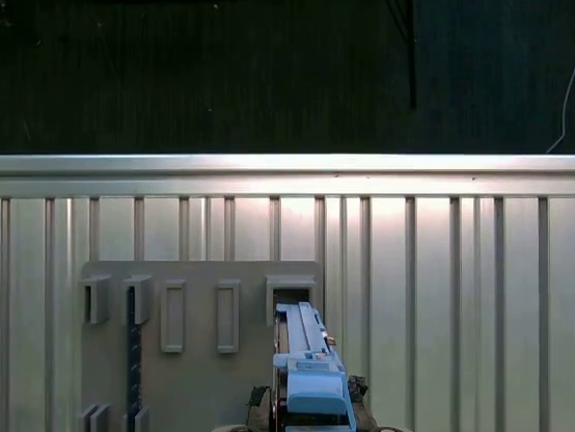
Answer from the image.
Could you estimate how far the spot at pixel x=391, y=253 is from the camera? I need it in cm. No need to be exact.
roughly 36cm
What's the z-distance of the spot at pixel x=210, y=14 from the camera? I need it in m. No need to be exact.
roughly 1.20m
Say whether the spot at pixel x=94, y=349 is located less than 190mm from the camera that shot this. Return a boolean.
false
